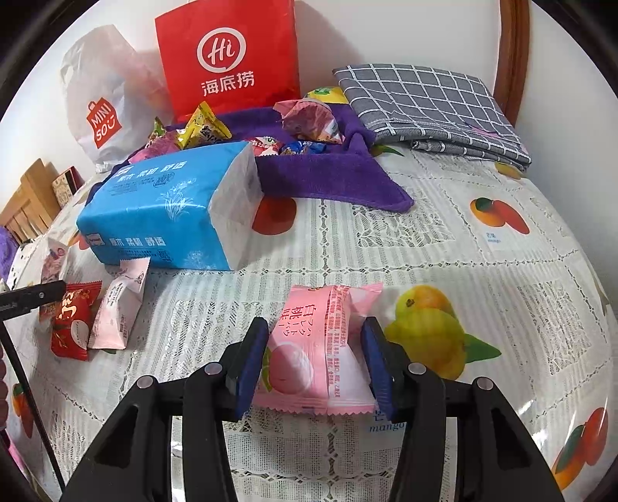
The real-world distance between the blue tissue pack @ <162, 208> and the pink peach packet @ <309, 355> is approximately 11.4 cm.
From where the picture was taken, the blue tissue pack @ <162, 208> is about 11.7 cm away.
As for the pink peach packet @ <309, 355> and the surface at <475, 307>, the farther away is the surface at <475, 307>.
Going straight from the surface at <419, 226> to the surface at <191, 265> covers 17.3 cm.
The estimated depth of the surface at <475, 370> from the camera is 10.0 cm.
The surface at <191, 265> is at a depth of 15.0 cm.
